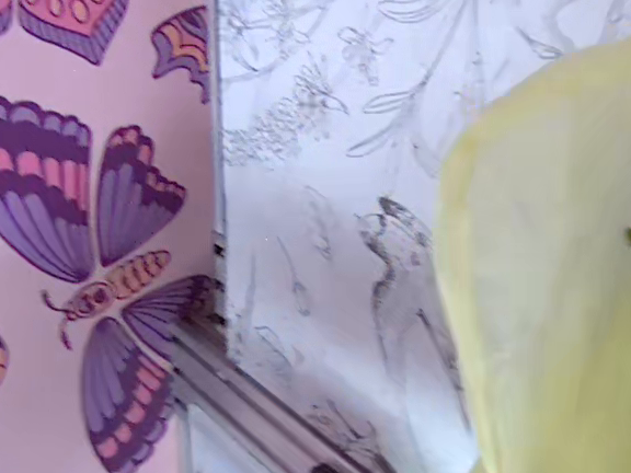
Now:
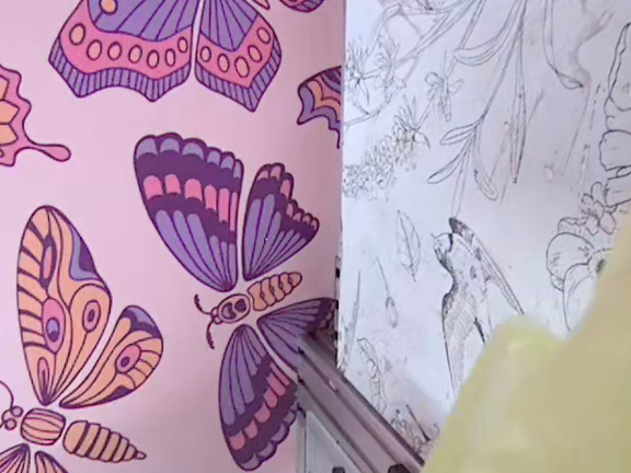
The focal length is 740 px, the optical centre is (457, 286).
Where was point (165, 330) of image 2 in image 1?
[8, 335]
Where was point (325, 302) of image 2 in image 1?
[199, 280]
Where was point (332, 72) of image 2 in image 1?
[192, 15]
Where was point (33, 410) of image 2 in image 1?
out of view
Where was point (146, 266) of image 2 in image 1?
out of view
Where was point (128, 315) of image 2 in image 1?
out of view
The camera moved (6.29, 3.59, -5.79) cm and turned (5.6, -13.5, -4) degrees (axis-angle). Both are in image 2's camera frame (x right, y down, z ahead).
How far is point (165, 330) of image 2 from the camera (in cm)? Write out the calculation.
Same point in image 1: (8, 335)
Lens distortion: small
Corrected for the turn = (8, 335) rotated by (-5.6, 13.5, 4) degrees = (213, 377)
Shift in x = 213 - 165 = 48 px
Pixels from centre = 213 - 457 = -244 px
Depth = (focal length * move right - pixels from centre * move ahead) / shift = (740 * 6.29 - (-244) * (-5.79)) / 48 = (4654.6 - 1412.76) / 48 = 3241.84 / 48 = 67.5 cm
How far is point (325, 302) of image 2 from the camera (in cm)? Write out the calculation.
Same point in image 1: (199, 280)
Lens distortion: small
Corrected for the turn = (199, 280) rotated by (-5.6, 13.5, 4) degrees = (381, 340)
Shift in x = 381 - 325 = 56 px
Pixels from centre = 381 - 457 = -76 px
Depth = (focal length * move right - pixels from centre * move ahead) / shift = (740 * 6.29 - (-76) * (-5.79)) / 56 = (4654.6 - 440.04) / 56 = 4214.56 / 56 = 75.3 cm
